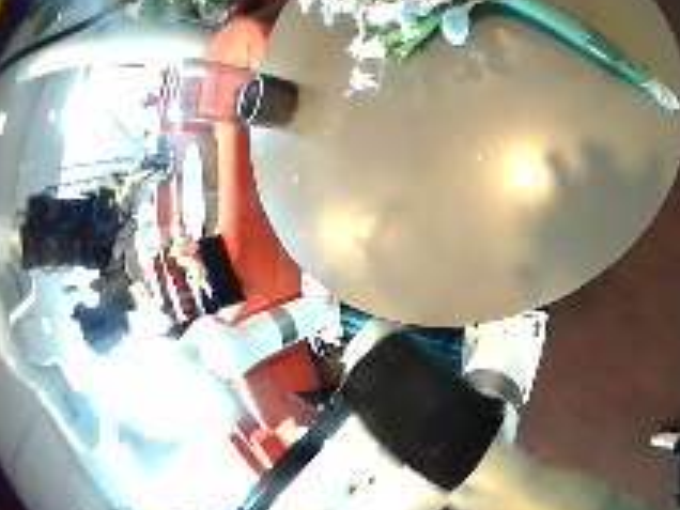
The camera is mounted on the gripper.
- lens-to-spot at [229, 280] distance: 1156 mm
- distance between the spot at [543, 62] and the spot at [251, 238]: 1193 mm
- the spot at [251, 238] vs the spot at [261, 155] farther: the spot at [251, 238]
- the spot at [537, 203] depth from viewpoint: 223 mm
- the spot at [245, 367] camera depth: 476 mm
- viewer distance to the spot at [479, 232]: 282 mm
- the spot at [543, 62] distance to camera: 175 mm
